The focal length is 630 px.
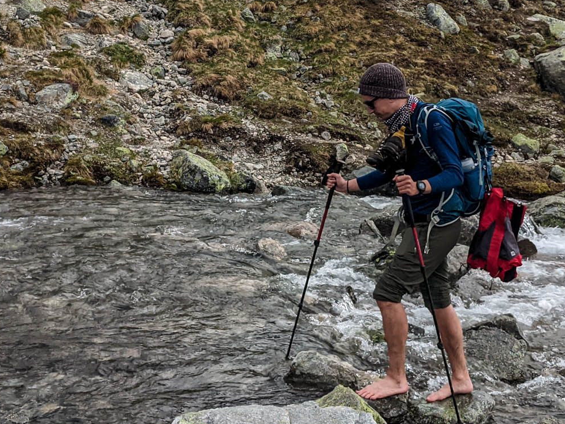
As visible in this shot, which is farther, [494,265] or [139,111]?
[139,111]

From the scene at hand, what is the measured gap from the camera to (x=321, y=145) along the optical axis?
21.5m

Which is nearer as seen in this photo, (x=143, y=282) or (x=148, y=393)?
(x=148, y=393)

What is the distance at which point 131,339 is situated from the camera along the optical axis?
28.7 ft

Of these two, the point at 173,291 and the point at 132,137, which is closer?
the point at 173,291

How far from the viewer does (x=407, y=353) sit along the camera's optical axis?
9.20m

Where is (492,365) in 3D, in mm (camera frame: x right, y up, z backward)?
(2880, -2095, -8691)

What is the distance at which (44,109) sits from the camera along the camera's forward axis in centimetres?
2008

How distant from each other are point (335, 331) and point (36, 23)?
19.8 meters

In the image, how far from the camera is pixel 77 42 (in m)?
24.0

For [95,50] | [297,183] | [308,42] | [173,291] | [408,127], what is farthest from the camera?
[308,42]

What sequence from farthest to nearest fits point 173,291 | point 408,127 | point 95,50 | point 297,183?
point 95,50 > point 297,183 > point 173,291 > point 408,127

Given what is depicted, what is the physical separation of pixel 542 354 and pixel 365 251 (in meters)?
5.13

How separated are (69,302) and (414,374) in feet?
17.5

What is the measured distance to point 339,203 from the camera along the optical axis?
18307 mm

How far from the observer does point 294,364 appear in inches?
310

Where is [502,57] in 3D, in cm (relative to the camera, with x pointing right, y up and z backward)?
(1067, 750, -2969)

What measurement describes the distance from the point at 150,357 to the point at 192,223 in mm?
6927

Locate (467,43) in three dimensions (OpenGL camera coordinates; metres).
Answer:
(9.16, 8.36, -30.32)

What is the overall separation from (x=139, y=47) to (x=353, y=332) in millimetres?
19424

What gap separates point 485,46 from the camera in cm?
3039

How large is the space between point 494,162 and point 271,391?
654 inches

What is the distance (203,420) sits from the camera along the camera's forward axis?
550cm
